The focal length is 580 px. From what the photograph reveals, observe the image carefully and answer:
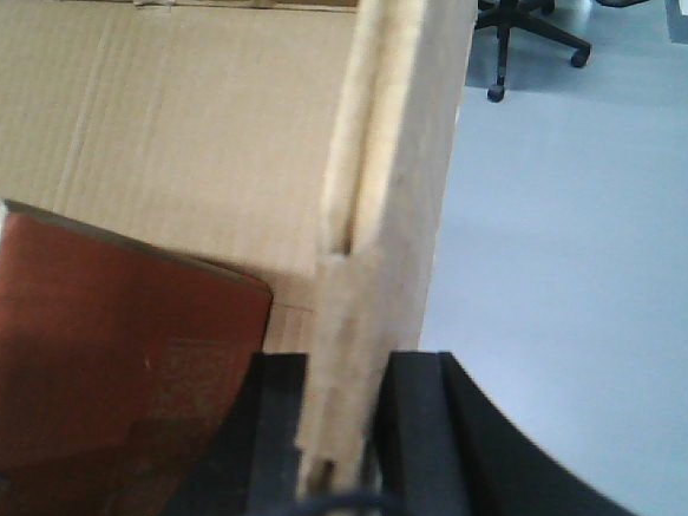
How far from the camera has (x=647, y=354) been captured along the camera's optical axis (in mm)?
1090

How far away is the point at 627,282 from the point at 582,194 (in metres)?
0.207

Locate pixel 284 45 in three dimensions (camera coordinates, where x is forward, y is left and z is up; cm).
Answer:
(29.8, 3.0, 11.0)

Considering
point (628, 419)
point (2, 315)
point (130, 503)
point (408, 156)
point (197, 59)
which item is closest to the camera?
point (408, 156)

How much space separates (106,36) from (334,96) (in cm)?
13.6

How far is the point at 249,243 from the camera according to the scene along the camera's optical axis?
11.28 inches

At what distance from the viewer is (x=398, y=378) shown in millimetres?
97

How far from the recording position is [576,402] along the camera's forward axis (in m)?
1.087

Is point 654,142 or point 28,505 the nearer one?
point 28,505

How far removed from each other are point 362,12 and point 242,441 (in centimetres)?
7.2

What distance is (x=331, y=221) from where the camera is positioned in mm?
93

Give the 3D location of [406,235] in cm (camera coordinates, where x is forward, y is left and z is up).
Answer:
(12.3, -1.3, 0.5)

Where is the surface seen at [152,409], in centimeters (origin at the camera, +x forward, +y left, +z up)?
(22.8, 7.3, -5.8)

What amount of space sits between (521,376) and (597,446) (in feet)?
0.571

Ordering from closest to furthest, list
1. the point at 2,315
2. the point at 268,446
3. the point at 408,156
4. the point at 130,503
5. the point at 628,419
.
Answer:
1. the point at 268,446
2. the point at 408,156
3. the point at 2,315
4. the point at 130,503
5. the point at 628,419

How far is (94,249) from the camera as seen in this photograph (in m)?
0.181

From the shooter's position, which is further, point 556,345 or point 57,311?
point 556,345

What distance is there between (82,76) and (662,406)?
1105mm

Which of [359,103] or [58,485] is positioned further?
[58,485]

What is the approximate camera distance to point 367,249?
0.090m

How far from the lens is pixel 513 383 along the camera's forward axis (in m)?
1.110

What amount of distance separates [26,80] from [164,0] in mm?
89

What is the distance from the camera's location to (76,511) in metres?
0.199
